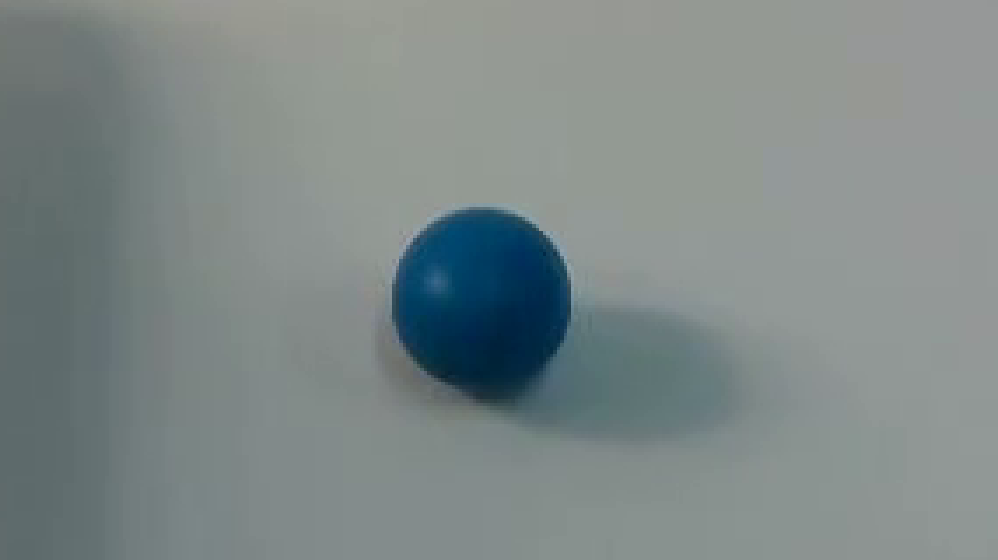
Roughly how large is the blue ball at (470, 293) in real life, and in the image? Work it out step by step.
Real size ≈ 4.3 cm
Edges: (401, 259), (561, 339)
Apparent size = √((561 − 401)² + (339 − 259)²) = 179 px
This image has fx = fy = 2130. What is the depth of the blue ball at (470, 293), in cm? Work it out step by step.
Depth = focal length × real size / apparent size = 2130 × 4.3 / 179 = 51.2 cm
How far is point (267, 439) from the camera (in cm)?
51.2
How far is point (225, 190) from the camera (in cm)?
56.5
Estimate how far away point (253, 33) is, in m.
0.604
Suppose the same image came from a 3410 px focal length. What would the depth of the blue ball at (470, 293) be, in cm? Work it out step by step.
Depth = focal length × real size / apparent size = 3410 × 4.3 / 179 = 81.9 cm
